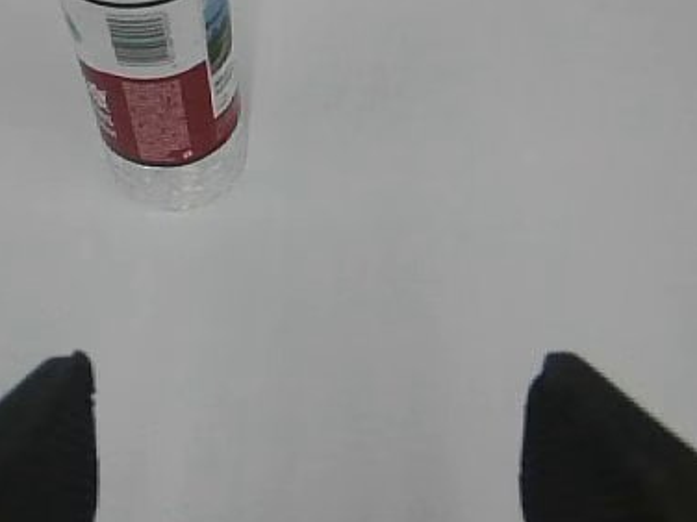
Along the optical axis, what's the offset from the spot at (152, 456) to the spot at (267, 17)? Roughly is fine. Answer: The spot at (267, 17) sits 138 millimetres further back.
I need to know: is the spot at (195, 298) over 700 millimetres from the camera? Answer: no
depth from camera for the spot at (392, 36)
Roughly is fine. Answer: Close to 478 millimetres.
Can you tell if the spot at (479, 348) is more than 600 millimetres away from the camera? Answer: no
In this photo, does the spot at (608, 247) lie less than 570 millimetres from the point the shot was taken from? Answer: yes
